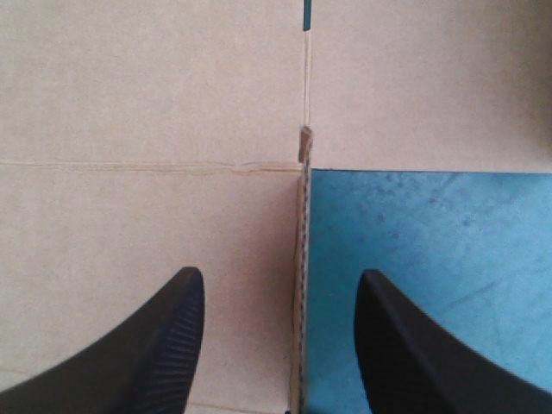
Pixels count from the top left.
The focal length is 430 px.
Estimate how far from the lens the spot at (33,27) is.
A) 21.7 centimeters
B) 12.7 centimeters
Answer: A)
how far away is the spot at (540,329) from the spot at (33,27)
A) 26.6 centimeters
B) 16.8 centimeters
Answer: A)
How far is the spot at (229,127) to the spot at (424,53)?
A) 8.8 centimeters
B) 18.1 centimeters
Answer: A)
